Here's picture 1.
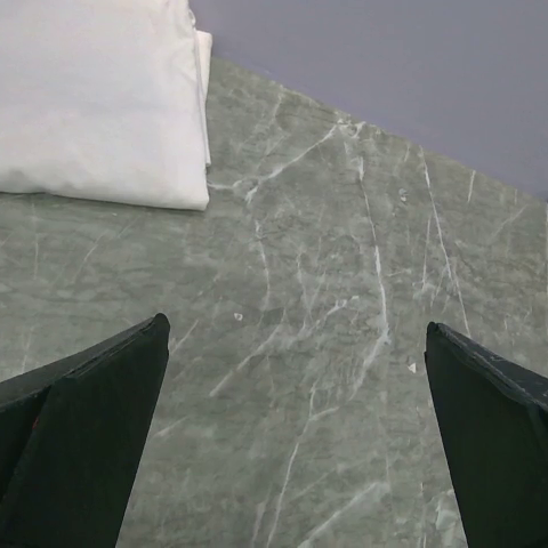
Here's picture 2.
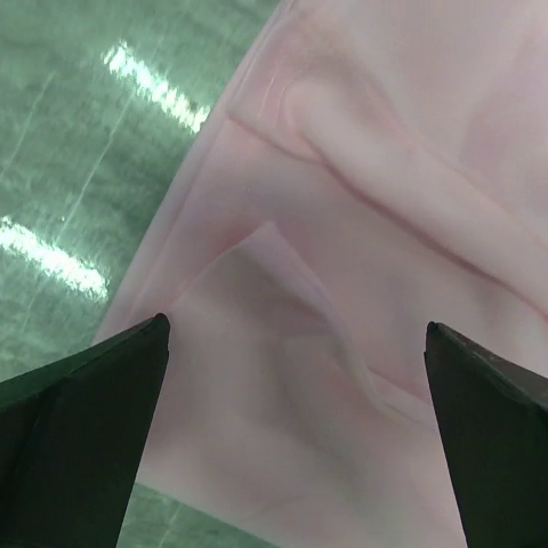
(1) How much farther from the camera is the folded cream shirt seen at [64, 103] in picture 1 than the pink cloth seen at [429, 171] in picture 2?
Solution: 0.163 metres
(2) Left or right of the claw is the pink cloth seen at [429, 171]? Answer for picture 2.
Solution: right
